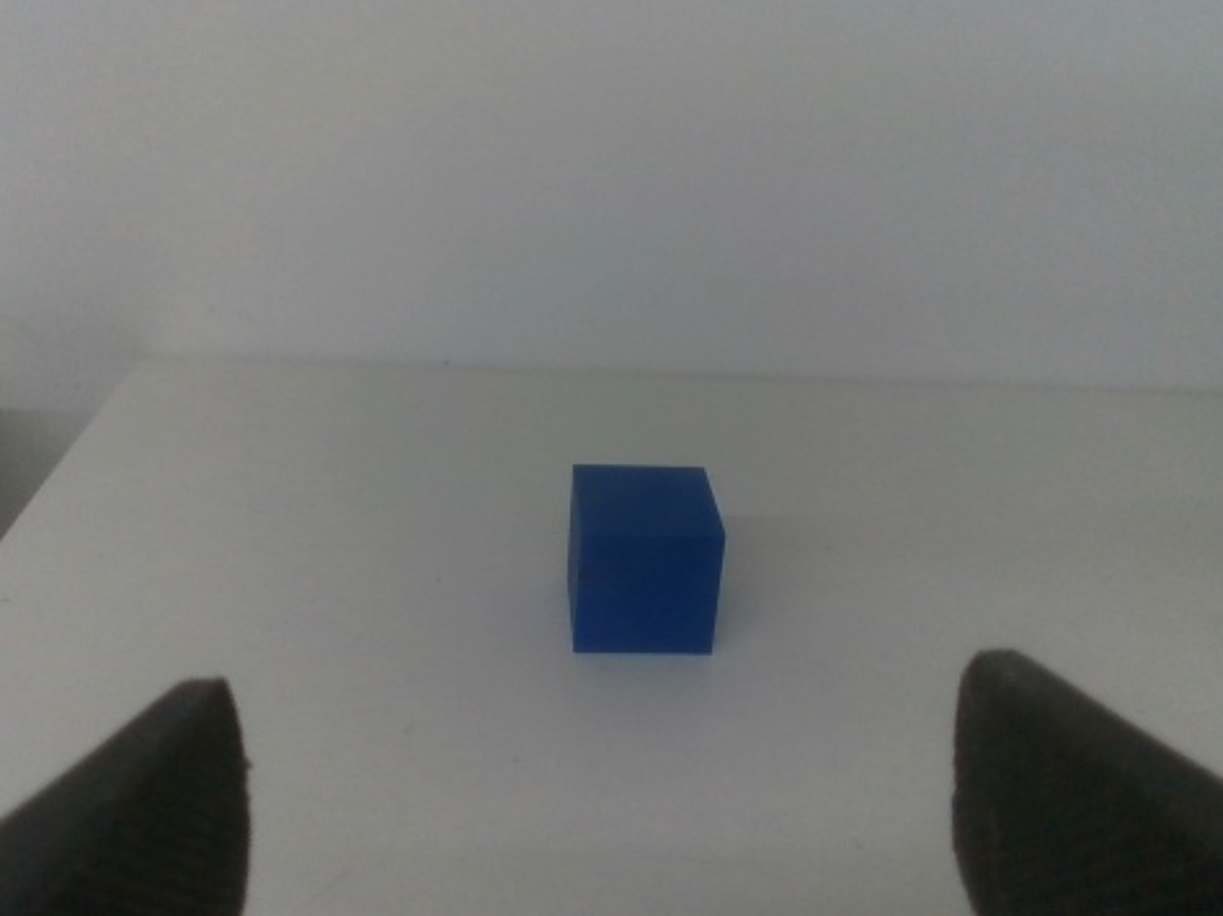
Check whether the blue cube @ (x=643, y=545) measures more than 30 millimetres from side to side. Yes or no?
Yes.
Checking: how far is the blue cube @ (x=643, y=545) from my camera right now? Report lengths in millimeters.
388 millimetres.
